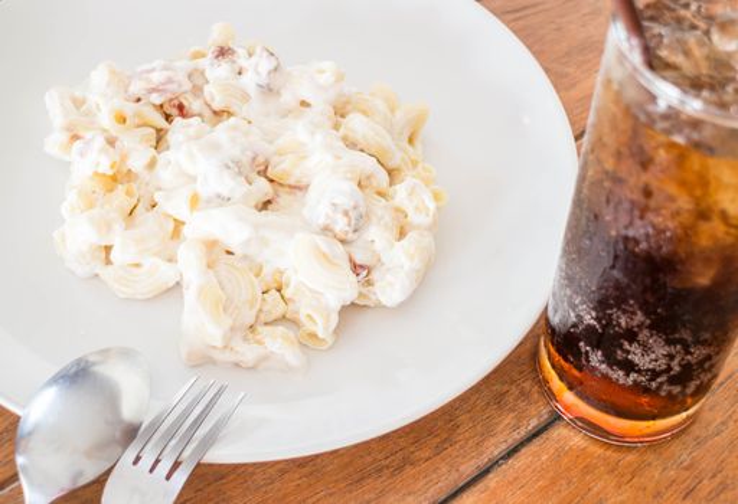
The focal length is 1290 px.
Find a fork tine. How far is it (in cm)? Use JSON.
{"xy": [205, 444], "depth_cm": 47.6}
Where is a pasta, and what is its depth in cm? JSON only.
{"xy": [244, 196], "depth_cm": 55.6}
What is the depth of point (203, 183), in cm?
55.7
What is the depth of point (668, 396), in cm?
48.9
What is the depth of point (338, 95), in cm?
61.0
